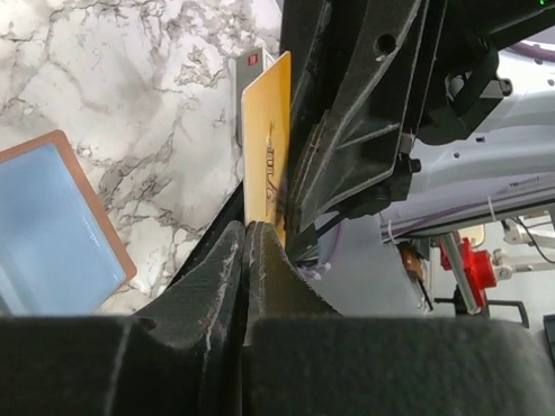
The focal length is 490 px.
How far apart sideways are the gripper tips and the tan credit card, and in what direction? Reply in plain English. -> I'd say 0.004 meters to the right.
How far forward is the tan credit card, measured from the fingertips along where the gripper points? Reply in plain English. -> Approximately 0.035 meters.
